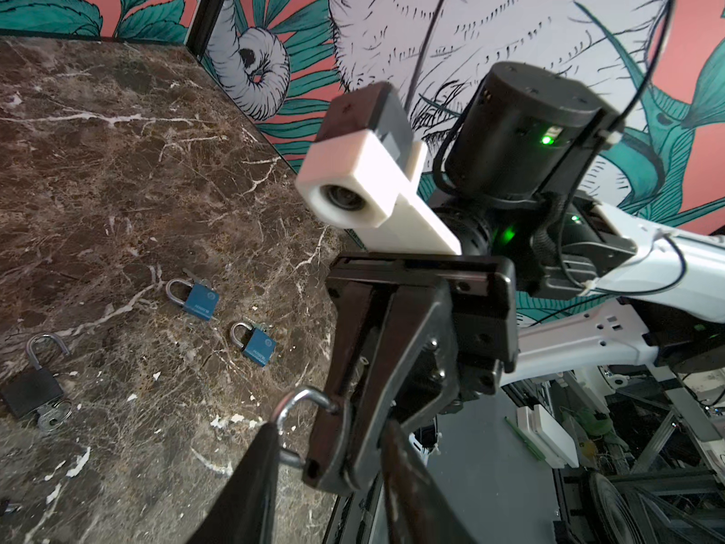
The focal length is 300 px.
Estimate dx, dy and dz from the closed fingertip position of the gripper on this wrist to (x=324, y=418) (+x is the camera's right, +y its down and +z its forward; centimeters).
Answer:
(-0.4, 1.0, 3.6)

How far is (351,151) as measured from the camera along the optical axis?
0.11 m

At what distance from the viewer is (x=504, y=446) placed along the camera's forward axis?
28.23 inches

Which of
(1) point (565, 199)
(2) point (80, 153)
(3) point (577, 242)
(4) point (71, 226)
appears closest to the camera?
(1) point (565, 199)

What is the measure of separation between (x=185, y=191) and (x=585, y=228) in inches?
18.83

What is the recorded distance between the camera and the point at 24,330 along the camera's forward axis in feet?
0.80

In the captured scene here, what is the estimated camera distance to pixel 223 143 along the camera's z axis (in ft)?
1.78

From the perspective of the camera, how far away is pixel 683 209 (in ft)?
1.88

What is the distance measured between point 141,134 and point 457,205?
47.8 centimetres

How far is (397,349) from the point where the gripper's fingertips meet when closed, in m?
0.05

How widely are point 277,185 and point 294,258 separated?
0.16 m

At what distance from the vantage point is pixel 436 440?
0.56 metres

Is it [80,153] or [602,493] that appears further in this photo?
[602,493]

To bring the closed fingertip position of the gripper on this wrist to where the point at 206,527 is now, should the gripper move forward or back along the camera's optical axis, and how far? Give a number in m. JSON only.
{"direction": "back", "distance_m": 0.038}

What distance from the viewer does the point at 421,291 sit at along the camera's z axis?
0.483 ft

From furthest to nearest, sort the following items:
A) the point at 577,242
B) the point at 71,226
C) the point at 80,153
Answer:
the point at 80,153
the point at 71,226
the point at 577,242

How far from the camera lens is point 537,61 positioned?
1.714ft

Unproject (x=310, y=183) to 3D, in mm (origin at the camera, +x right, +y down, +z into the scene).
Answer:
(-21, -32, 116)

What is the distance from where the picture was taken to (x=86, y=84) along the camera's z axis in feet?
1.29

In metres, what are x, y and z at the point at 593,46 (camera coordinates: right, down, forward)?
(0.344, -0.318, 0.497)

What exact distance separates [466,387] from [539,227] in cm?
11.1

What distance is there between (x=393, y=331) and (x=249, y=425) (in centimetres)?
29.2

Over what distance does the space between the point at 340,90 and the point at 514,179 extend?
1.822 feet

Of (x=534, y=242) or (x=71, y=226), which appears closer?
(x=534, y=242)

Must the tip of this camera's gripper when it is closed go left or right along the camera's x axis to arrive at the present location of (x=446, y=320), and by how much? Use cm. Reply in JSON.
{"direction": "right", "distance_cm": 5.1}

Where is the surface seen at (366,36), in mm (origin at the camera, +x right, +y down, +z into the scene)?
(5, -416, 569)

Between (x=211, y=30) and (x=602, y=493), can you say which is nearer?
(x=211, y=30)
